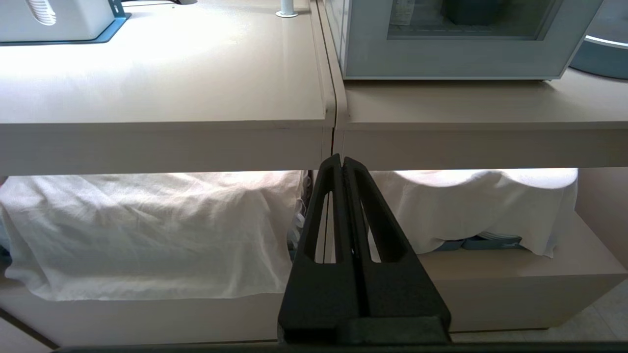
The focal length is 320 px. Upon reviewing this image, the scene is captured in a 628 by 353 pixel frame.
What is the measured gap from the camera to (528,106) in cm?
50.0

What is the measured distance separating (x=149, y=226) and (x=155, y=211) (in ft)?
0.13

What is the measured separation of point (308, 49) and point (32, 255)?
0.82 m

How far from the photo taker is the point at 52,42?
0.63 m

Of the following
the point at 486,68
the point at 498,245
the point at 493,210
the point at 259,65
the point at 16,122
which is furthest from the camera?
the point at 498,245

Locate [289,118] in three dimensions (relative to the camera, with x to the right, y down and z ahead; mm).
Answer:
(-35, -87, 452)

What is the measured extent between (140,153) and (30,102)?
17.6 centimetres

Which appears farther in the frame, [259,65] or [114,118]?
[259,65]

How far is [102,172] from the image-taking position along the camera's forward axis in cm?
49.7

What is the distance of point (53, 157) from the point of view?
472 mm

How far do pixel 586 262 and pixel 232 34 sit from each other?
1085mm

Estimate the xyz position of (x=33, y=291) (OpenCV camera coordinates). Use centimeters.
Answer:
(-67.6, 26.9, 76.7)

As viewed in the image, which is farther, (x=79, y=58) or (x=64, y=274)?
(x=64, y=274)

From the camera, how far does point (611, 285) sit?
88.9 centimetres

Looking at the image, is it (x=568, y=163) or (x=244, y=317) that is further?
(x=244, y=317)

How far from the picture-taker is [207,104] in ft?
1.56

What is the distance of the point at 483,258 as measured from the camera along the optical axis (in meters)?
0.86

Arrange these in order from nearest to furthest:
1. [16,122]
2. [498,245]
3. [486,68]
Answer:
1. [16,122]
2. [486,68]
3. [498,245]

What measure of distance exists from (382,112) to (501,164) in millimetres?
229

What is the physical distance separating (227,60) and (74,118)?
0.27 metres

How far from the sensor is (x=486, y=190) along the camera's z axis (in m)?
0.75

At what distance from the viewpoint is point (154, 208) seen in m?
0.75

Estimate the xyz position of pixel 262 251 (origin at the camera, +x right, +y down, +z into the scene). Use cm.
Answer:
(-12.2, 17.0, 76.2)
